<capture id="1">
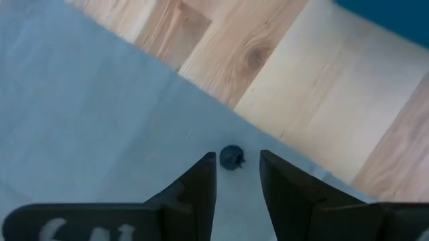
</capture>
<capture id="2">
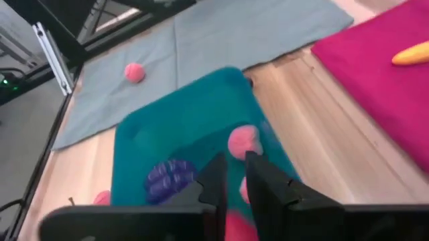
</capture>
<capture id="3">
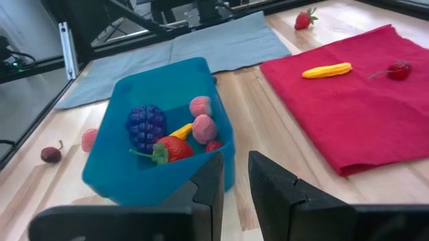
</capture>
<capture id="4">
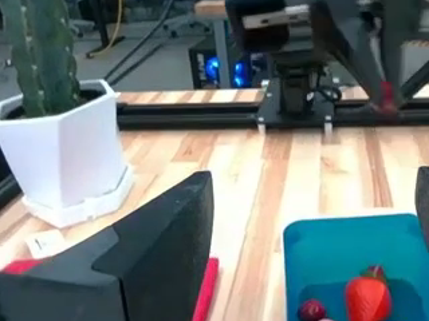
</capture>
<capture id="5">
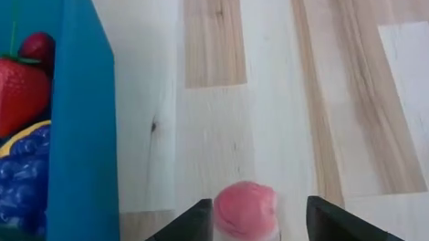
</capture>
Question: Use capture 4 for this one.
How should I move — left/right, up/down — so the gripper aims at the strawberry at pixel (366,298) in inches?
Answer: Right: 2.6 inches / down: 8.2 inches.

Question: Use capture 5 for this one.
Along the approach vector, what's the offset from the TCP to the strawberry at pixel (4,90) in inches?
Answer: 2.1 inches.

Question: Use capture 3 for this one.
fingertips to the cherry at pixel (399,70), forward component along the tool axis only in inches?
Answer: 7.1 inches.

